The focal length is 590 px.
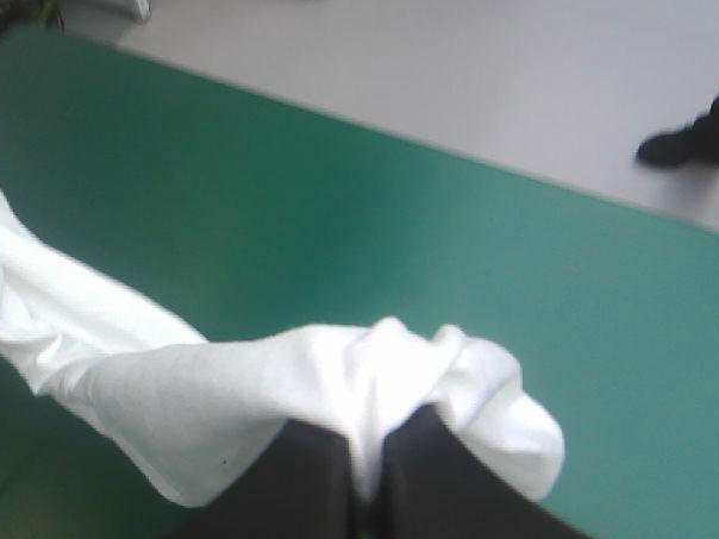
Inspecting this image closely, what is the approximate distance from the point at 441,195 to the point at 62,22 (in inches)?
80.08

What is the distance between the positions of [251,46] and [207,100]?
138.2 centimetres

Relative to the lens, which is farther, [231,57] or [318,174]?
[231,57]

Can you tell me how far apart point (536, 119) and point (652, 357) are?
4.740 feet

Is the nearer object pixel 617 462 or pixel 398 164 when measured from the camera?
pixel 617 462

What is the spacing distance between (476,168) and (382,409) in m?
0.668

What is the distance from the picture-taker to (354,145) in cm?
75.3

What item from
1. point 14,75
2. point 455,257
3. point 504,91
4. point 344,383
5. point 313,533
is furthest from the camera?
point 504,91

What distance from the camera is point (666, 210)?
169.8 centimetres

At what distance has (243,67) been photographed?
2000mm

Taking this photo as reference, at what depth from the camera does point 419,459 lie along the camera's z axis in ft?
0.264

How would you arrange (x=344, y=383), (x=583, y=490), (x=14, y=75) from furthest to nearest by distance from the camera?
(x=14, y=75) > (x=583, y=490) > (x=344, y=383)

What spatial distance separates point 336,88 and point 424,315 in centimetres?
148.7

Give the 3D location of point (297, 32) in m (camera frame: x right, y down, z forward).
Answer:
(-0.227, -0.861, 2.098)

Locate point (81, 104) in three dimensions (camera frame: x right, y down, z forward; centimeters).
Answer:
(-37.9, -22.6, 79.4)

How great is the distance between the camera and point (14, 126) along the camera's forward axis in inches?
30.30

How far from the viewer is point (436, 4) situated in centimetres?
220.4

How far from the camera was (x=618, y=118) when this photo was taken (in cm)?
189.6

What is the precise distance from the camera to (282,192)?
0.710 meters

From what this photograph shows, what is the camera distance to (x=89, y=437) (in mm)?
542

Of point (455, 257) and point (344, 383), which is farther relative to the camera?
point (455, 257)

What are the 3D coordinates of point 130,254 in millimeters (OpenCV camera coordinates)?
(-258, -18, 661)

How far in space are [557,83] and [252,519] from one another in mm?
2138
